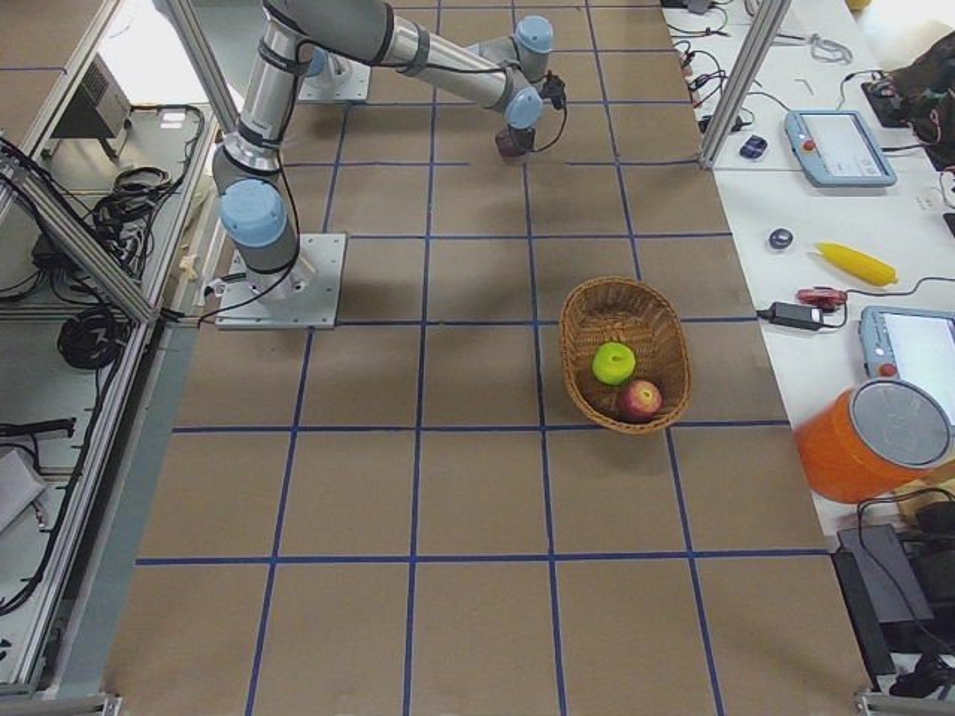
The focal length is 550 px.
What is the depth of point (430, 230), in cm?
130.9
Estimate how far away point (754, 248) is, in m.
1.37
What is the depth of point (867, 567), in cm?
92.7
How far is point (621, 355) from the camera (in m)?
1.04
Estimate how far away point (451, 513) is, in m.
0.98
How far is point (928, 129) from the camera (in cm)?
171.9
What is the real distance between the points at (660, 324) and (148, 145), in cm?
239.0
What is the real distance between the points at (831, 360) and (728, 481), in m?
0.44
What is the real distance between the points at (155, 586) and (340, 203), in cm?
89.1
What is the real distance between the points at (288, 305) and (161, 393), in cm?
111.6
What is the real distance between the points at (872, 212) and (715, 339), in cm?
68.3
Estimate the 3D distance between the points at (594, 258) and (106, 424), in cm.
161.5
